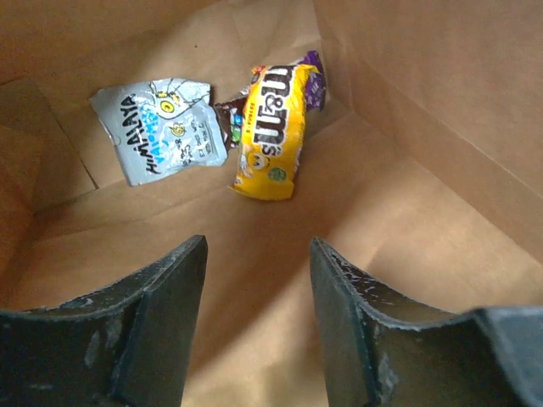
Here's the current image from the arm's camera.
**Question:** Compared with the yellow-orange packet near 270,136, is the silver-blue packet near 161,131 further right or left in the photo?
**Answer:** Left.

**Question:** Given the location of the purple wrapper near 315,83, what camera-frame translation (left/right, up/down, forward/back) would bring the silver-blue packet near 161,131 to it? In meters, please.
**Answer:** Right: 0.138 metres; up: 0.043 metres; back: 0.002 metres.

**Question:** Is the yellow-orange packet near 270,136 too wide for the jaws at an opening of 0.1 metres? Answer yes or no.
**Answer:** No.

